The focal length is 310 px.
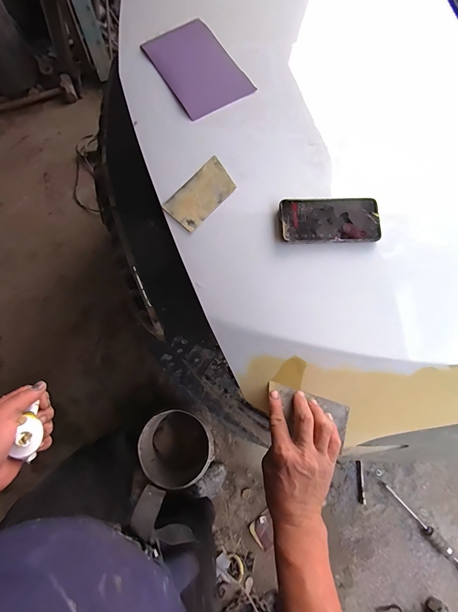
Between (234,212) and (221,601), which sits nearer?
(234,212)

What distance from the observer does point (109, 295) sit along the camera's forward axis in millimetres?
1589

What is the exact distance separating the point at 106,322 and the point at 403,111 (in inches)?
56.38

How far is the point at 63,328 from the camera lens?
1.556 meters

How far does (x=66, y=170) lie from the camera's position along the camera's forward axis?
1.802 meters

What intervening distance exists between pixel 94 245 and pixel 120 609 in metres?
1.621

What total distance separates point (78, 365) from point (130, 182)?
3.531ft

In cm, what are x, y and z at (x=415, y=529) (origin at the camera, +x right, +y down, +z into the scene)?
(75.8, 90.5, 126.0)

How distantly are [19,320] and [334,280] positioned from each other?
1594 mm

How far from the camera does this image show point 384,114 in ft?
2.256

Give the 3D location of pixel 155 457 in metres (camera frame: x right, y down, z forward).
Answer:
(-0.288, 0.594, 1.220)

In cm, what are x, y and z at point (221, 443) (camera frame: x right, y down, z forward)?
(-3.1, 59.9, 135.2)

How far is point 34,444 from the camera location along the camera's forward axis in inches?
16.04

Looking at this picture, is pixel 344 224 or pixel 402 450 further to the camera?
pixel 402 450

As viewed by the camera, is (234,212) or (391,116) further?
(391,116)

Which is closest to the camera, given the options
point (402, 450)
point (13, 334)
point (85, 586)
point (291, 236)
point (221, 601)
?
point (85, 586)

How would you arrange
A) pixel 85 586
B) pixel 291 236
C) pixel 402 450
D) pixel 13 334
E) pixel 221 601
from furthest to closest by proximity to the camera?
pixel 13 334
pixel 221 601
pixel 402 450
pixel 291 236
pixel 85 586

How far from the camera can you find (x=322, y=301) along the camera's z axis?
512mm

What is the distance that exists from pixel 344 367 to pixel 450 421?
20.0 centimetres

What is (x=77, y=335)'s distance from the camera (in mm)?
1556

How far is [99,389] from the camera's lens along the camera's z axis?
4.826 feet

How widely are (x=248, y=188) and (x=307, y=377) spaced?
0.331 m

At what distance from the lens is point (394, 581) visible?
120.7cm
